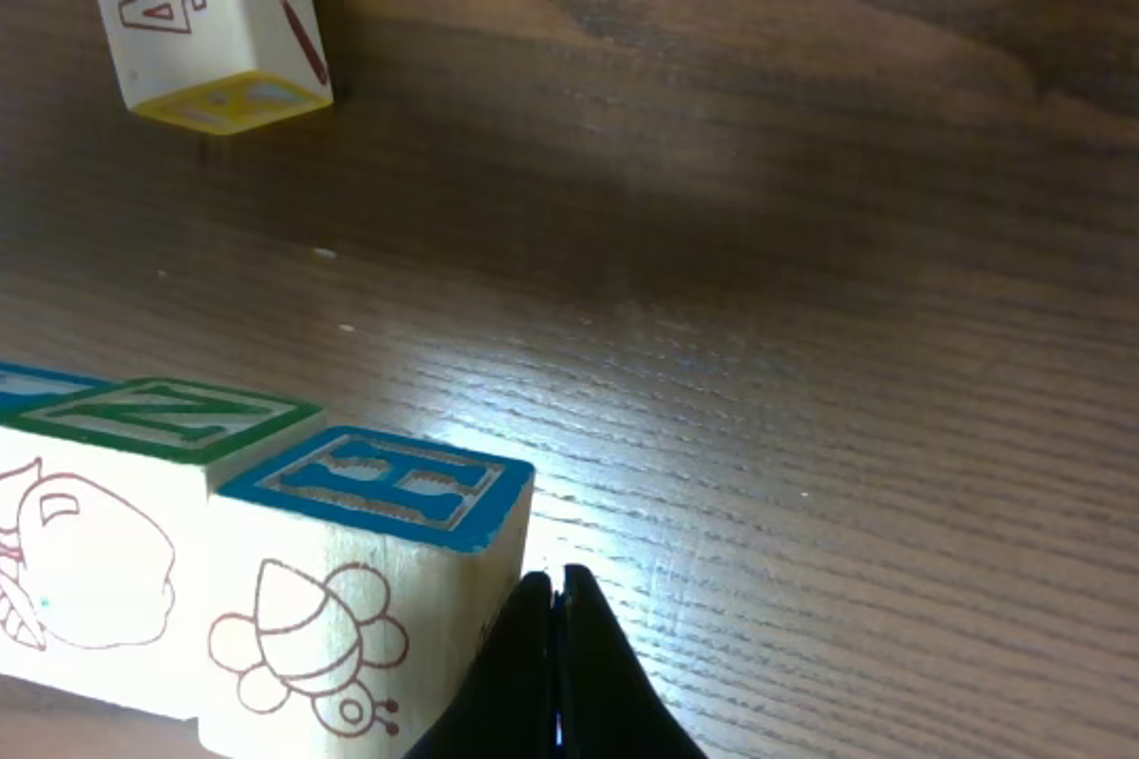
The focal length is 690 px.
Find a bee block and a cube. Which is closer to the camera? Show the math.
Bee block: pixel (365, 580), depth ≈ 7.6 cm
Cube: pixel (220, 60), depth ≈ 11.8 cm
Comparison: 7.6 < 11.8
Closer: bee block
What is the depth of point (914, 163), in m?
0.127
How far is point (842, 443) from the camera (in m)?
0.138
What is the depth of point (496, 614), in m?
0.084
